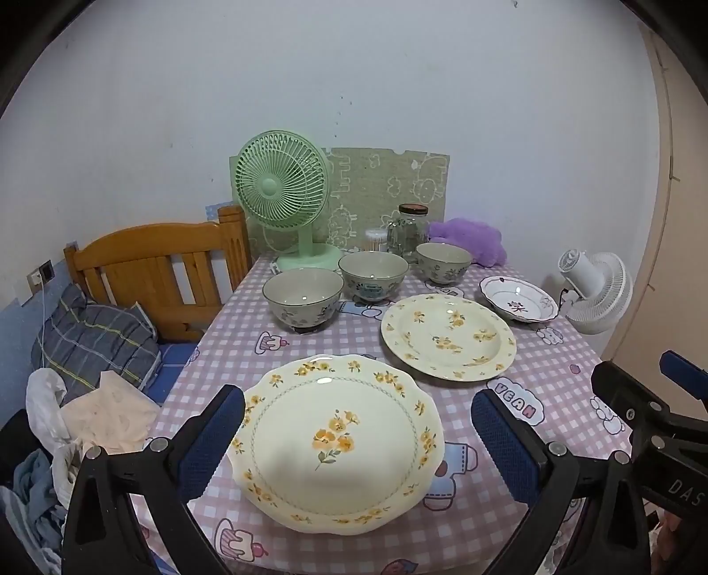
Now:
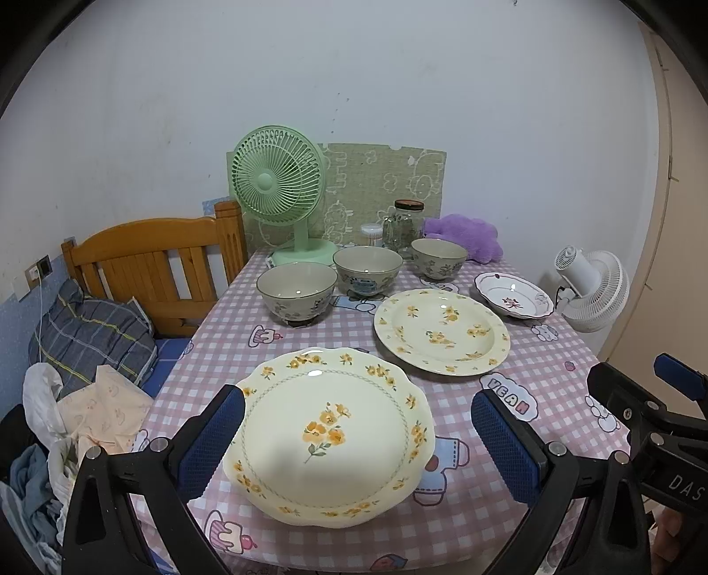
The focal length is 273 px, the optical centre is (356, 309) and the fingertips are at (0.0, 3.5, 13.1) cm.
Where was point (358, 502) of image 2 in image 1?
[369, 508]
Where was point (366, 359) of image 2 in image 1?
[374, 366]
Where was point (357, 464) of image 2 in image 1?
[365, 470]
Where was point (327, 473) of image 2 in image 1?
[335, 480]
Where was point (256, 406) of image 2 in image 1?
[265, 414]
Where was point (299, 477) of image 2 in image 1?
[308, 484]
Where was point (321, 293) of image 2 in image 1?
[328, 300]
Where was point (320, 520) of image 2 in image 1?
[332, 527]
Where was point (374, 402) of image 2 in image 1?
[383, 409]
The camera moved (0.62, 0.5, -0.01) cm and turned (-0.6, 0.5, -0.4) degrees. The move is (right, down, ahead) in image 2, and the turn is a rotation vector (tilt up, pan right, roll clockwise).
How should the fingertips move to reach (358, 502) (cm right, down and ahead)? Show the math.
Same point in image 1: (369, 508)
Lens distortion: too large to triangulate
Estimated depth: about 18.8 cm
Right of the camera: about 0.2 cm
Down from the camera: about 16.3 cm
From the fingertips = (right, down, depth) - fingertips = (0.2, 16.3, 18.8) - (0.0, 3.5, 13.1) = (0.2, 12.8, 5.7) cm
Between the fingers? no
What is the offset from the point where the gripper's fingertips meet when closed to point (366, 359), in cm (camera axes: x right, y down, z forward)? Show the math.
Same point in image 1: (374, 366)
Lens distortion: small
Without the rotation = (374, 366) rotated by (0.6, -0.5, 0.4) degrees = (371, 363)
Shift in x = 371 - 366 = 5 px, too small to triangulate
Estimated depth: about 32.0 cm
Right of the camera: about 1.1 cm
Down from the camera: about 6.0 cm
From the fingertips = (right, down, depth) - fingertips = (1.1, 6.0, 32.0) - (0.0, 3.5, 13.1) = (1.1, 2.5, 18.9) cm
Between the fingers? no
